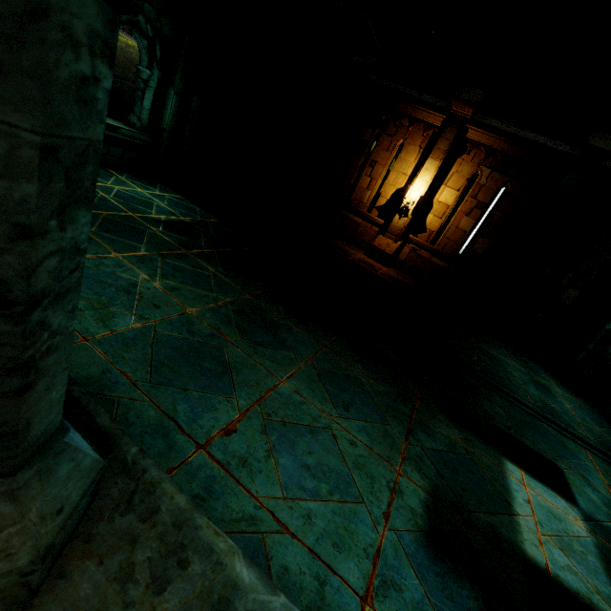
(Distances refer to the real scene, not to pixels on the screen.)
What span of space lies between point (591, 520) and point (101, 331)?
5.24 meters

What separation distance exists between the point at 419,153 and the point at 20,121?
12173 mm

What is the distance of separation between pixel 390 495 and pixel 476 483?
1.16 meters

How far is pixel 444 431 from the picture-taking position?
3.51 meters

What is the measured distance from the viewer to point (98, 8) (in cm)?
32

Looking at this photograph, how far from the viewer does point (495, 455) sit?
3.53 meters

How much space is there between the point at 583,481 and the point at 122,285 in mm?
6051

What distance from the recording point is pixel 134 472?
0.88 meters

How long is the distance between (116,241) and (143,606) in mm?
4354

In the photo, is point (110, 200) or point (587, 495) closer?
point (587, 495)

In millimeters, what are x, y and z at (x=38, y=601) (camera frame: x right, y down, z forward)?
(-527, 586, 604)

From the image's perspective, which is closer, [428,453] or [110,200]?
[428,453]

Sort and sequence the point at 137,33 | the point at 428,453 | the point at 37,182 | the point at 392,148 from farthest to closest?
the point at 392,148, the point at 137,33, the point at 428,453, the point at 37,182

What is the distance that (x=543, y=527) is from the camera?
2.85m

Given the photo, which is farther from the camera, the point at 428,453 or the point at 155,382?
the point at 428,453

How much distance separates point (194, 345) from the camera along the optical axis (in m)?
2.96

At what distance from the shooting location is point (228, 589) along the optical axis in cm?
74

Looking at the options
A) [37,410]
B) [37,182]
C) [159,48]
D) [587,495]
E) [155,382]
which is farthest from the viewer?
[159,48]

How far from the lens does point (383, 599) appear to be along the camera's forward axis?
1.77m

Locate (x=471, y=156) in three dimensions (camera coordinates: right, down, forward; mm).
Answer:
(5375, -4849, 9914)

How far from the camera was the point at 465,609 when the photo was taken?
191 centimetres

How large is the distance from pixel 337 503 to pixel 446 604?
829mm

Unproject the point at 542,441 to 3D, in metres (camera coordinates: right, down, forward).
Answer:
(3.38, 1.94, 4.36)
